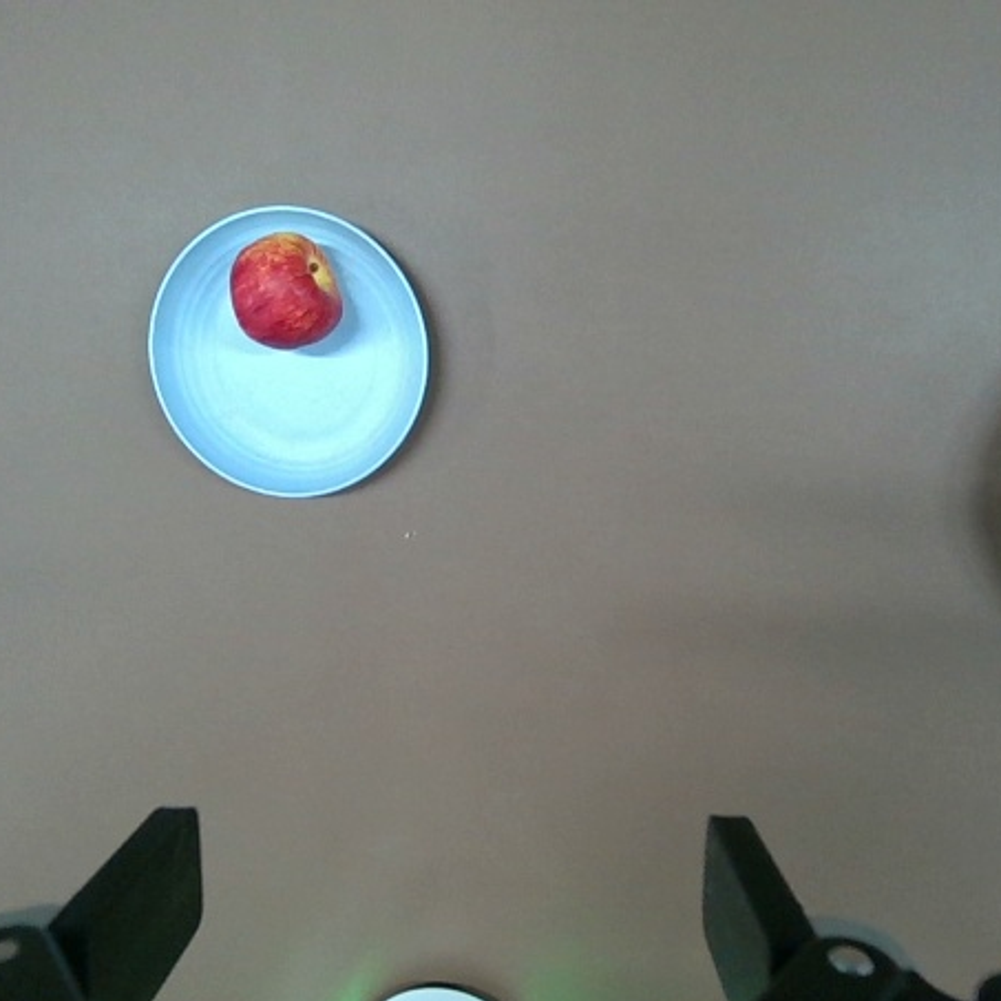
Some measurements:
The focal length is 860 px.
**the apple how wide**
6.6 centimeters

**Planning a pinch grasp on the blue plate: how wide is it?**
20.0 centimeters

**Would you say the apple or the blue plate is farther from the camera?**
The blue plate

